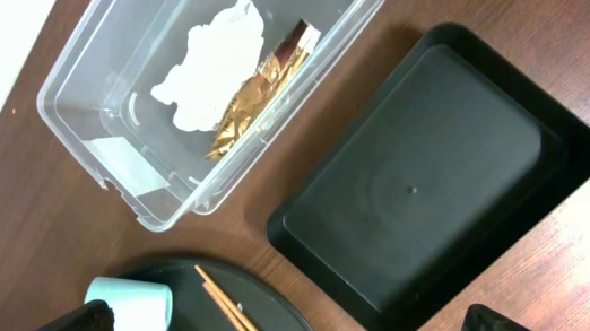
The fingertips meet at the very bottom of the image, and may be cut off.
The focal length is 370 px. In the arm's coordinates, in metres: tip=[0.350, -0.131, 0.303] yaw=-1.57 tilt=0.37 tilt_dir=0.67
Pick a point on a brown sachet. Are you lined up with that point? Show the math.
Brown sachet: at (279, 68)
Spot straight below the gripper: (355, 181)
Offset right in the image ~ -0.075 m
Offset up in the image ~ 0.115 m
Image right, in the arm's axes = (cos(yaw), sin(yaw)) = (cos(-1.57), sin(-1.57)) = (0.001, -1.000)
Image up, in the arm's axes = (-sin(yaw), cos(yaw)) = (1.000, 0.001)
Move = offset right * image right + offset up * image up = -0.075 * (0.001, -1.000) + 0.115 * (1.000, 0.001) = (0.115, 0.075) m
New position = tip + move = (0.350, -0.131) + (0.115, 0.075) = (0.465, -0.056) m
Distance to move = sqrt(0.115**2 + 0.075**2) = 0.137 m
Lined up (within 0.02 m)? 0.137 >= 0.02, so no
